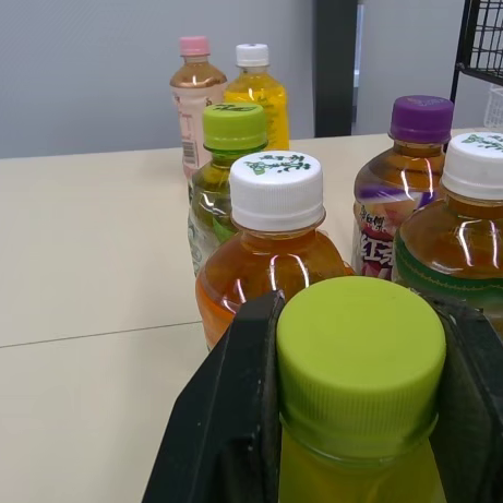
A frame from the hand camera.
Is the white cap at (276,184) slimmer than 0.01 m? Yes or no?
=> no
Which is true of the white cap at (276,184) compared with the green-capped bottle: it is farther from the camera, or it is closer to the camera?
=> closer
